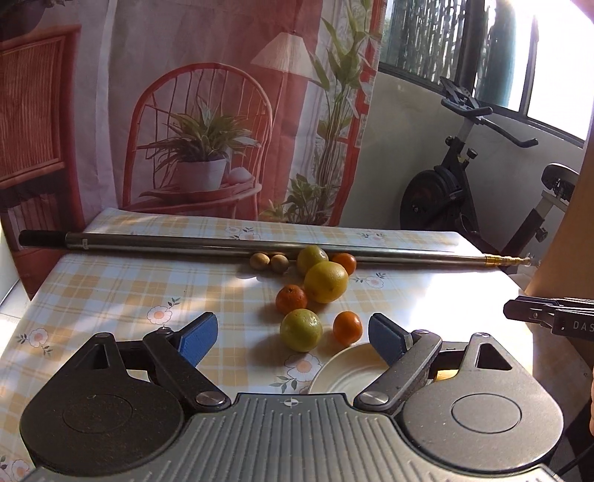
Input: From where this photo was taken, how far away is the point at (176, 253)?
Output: The point at (176, 253) sits about 40.3 cm away.
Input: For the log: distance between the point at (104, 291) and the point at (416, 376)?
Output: They're about 37.1 cm apart.
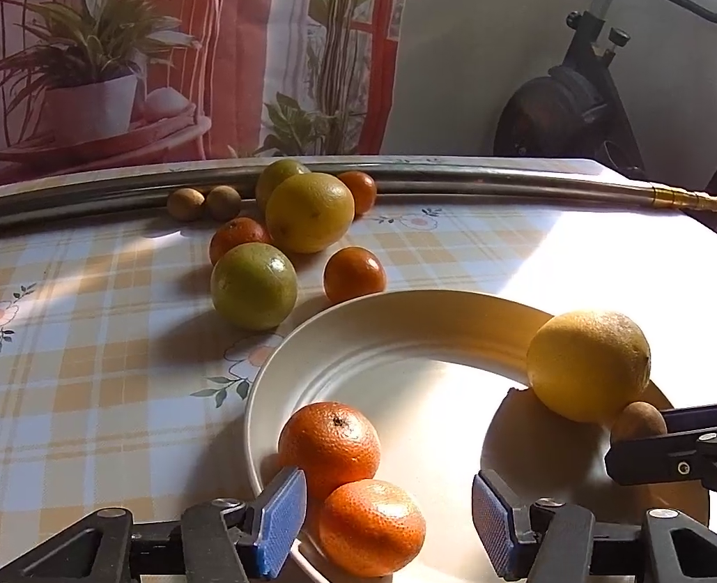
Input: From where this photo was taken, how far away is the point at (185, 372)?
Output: The point at (185, 372) sits about 24.5 cm away.
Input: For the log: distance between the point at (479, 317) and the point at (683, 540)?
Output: They're about 20.7 cm apart.
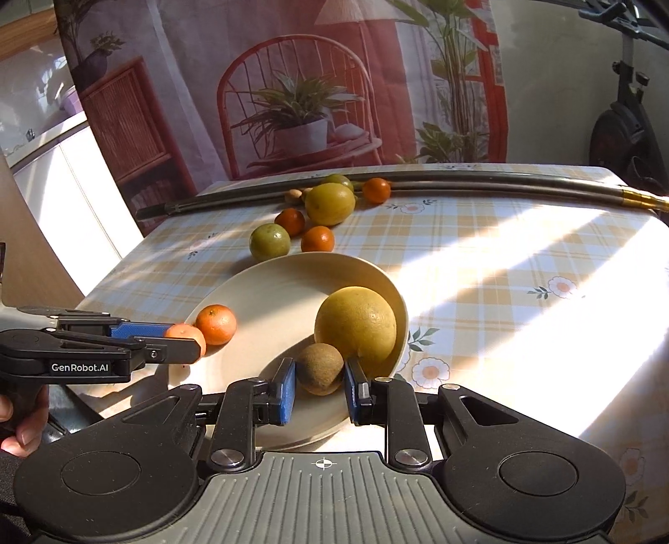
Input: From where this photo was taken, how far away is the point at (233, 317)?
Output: The point at (233, 317) sits about 27.3 cm away.
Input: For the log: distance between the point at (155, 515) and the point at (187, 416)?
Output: They're about 3.7 cm apart.
